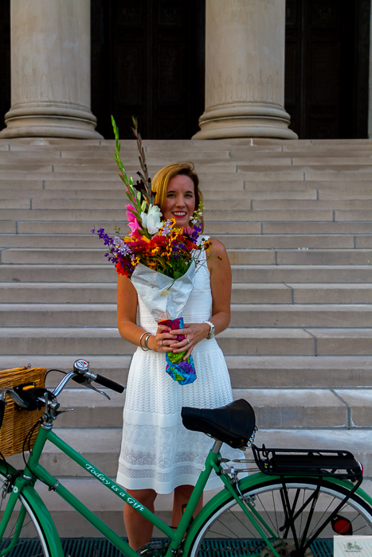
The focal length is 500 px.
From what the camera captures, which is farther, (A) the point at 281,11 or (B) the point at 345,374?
(A) the point at 281,11

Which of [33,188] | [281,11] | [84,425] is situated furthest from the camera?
[281,11]

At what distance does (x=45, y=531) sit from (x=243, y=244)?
4.62 meters

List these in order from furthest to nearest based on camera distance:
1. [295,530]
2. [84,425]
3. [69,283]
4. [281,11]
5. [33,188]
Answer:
[281,11] → [33,188] → [69,283] → [84,425] → [295,530]

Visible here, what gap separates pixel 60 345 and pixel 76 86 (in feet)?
21.5

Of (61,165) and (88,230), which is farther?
(61,165)

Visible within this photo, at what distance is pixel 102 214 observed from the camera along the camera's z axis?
6.71 m

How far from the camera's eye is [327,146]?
361 inches

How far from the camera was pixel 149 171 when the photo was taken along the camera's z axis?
25.4 ft

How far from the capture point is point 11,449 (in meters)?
2.02

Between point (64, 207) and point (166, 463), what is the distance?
527cm

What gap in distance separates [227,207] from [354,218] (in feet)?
5.66

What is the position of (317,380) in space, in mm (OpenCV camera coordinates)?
(1140, 888, 4312)

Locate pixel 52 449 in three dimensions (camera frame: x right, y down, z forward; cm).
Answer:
(-93, 120, 348)

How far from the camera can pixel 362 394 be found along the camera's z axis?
4.18 meters

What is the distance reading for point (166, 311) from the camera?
6.93 feet

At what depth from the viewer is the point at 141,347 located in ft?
7.66

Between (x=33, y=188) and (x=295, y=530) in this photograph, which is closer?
(x=295, y=530)

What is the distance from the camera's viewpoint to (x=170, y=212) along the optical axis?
2.33 meters

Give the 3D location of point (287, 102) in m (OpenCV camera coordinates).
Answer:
(3.09, -5.39, 15.18)

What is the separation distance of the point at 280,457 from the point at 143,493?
2.67 feet

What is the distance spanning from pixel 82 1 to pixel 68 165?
364 cm

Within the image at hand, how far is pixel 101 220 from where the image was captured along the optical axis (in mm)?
6629
